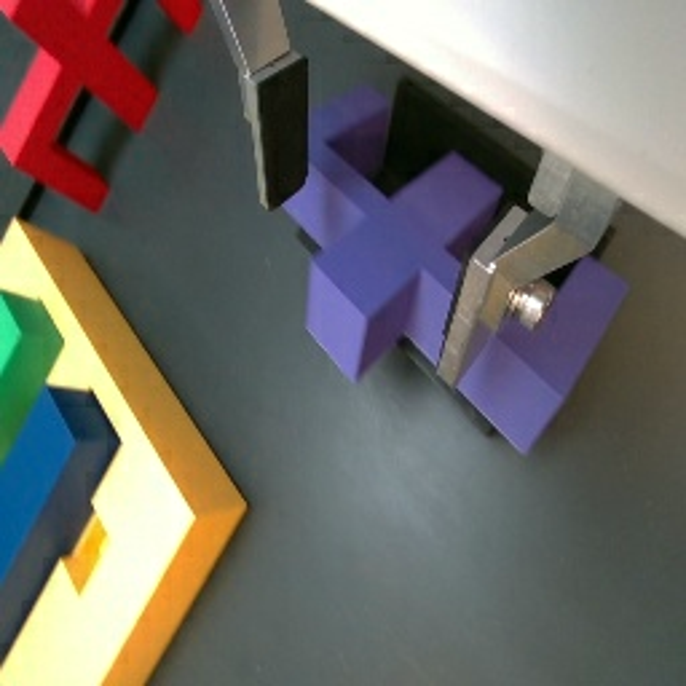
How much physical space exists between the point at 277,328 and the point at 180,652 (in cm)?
17.0

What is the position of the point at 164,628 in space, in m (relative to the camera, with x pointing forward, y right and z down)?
(0.253, -0.103, 0.129)

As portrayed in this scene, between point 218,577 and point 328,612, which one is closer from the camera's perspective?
point 328,612

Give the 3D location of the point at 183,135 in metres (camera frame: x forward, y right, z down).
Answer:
(0.327, -0.119, -0.124)

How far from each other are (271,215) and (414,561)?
0.614 ft

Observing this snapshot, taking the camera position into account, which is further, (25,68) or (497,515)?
(25,68)

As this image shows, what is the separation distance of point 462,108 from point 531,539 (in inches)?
7.29

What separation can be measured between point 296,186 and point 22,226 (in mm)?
238

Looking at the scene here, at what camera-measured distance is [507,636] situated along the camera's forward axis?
8.10 inches

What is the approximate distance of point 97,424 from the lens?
0.777ft

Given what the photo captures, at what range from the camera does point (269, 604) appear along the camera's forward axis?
0.828 ft

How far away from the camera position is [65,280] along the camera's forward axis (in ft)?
0.962

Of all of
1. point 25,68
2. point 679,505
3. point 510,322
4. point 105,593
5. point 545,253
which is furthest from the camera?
point 25,68

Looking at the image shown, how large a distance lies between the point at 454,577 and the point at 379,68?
0.236m

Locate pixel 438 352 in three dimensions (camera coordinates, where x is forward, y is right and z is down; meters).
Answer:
(0.182, 0.045, 0.002)

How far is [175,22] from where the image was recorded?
0.334 meters

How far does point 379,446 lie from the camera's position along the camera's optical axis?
24.1 cm

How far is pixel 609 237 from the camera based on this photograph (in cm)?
18.7

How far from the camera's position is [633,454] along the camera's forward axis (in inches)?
7.75

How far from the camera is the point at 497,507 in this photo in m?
0.215

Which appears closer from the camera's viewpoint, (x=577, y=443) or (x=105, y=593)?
(x=577, y=443)

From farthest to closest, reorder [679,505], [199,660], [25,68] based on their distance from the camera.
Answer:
[25,68] → [199,660] → [679,505]

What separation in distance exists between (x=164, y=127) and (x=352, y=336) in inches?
10.16
